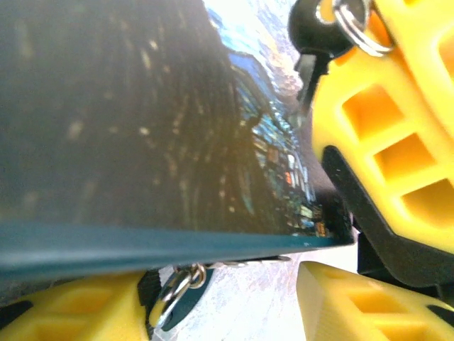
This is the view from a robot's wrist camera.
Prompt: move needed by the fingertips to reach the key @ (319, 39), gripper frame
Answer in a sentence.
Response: Expressed in the hand's own frame, the displacement to the key @ (319, 39) is 18 mm to the right, 72 mm up and 6 mm back.

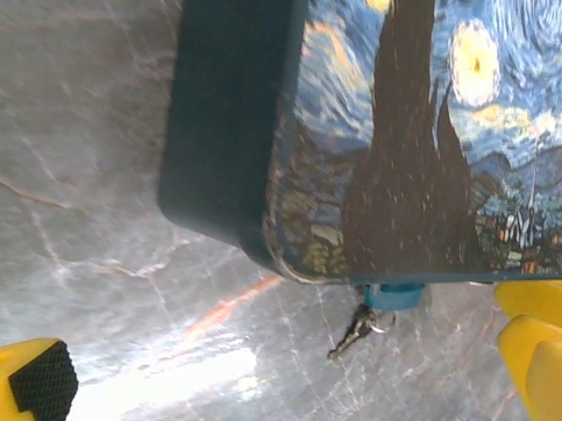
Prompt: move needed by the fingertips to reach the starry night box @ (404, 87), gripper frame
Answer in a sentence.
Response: Expressed in the hand's own frame, the displacement to the starry night box @ (404, 87) is 25 mm to the right, 47 mm up and 41 mm forward.

